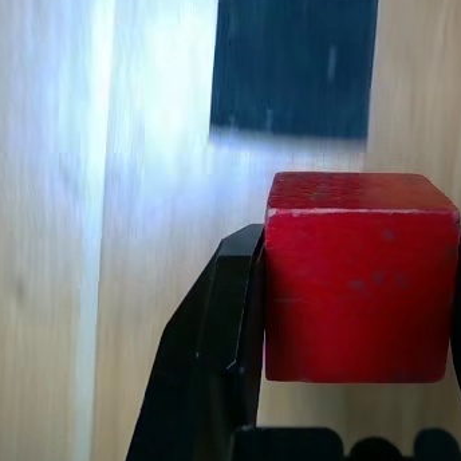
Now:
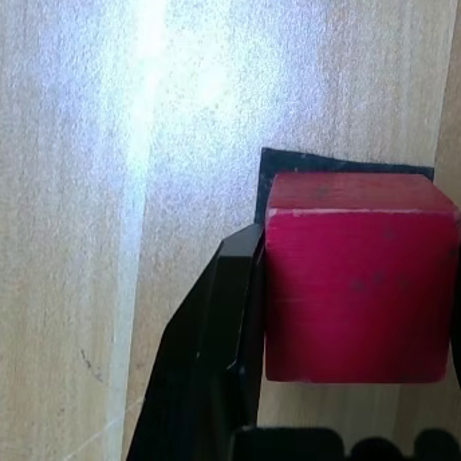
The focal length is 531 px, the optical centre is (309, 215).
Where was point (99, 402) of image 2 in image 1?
[72, 171]
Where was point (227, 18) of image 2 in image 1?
out of view
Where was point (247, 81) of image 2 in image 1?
out of view
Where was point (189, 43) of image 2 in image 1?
out of view
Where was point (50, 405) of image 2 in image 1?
[24, 177]
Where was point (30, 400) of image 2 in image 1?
[4, 173]
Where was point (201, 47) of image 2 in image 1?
out of view
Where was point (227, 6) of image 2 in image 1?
out of view
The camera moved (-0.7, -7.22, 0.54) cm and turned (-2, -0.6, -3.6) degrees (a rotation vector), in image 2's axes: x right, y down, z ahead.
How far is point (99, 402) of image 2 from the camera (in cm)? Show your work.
In image 1: (72, 171)
Lens distortion: small
With the camera's turn undone = (72, 171) rotated by (2, 0.6, 3.6) degrees = (82, 138)
Disparity in y = 138 - 402 = -264 px
Pixels from centre = 138 - 215 = -77 px
Depth = (focal length * move down - pixels from centre * move ahead) / disparity = (531 * (-7.22) - (-77) * 0.54) / (-264) = (-3833.82 - (-41.58)) / (-264) = -3792.24 / (-264) = 14.4 cm
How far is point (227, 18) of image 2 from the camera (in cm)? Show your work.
In image 1: out of view, so can't triangulate
Depth by eye ~ 13.1 cm
